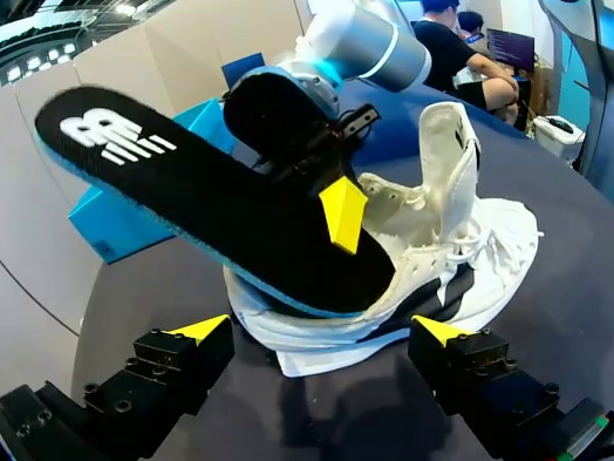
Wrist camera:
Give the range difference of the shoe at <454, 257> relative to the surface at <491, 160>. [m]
Something like -0.183 m.

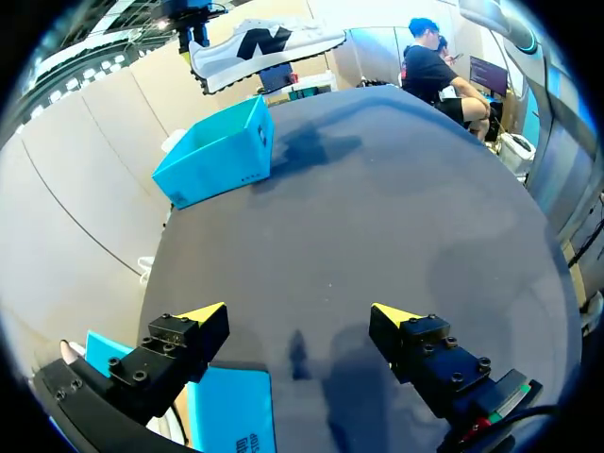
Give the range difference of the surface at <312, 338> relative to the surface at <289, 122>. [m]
Something like -0.442 m.

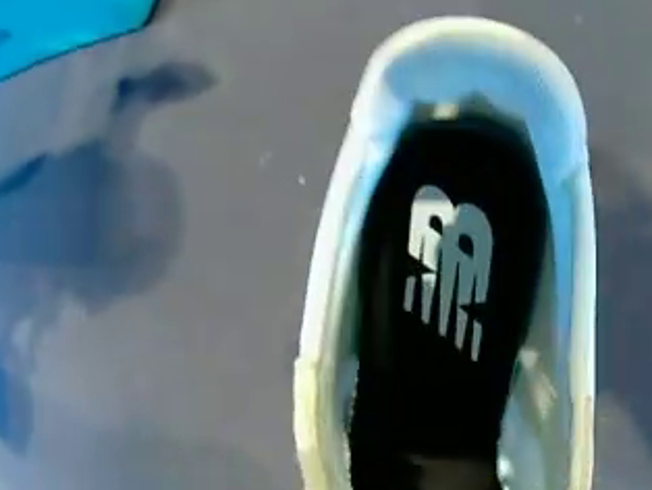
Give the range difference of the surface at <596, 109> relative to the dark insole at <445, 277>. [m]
Something like 0.031 m.

